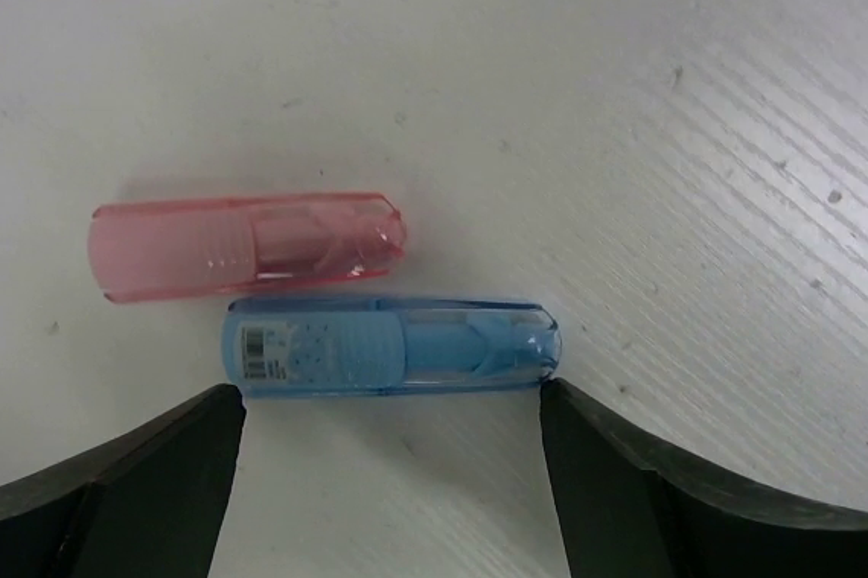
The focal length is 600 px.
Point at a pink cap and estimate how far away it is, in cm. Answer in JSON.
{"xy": [162, 250], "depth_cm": 15.2}
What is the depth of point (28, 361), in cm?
18.2
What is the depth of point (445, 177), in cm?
14.7
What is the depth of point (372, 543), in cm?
16.7
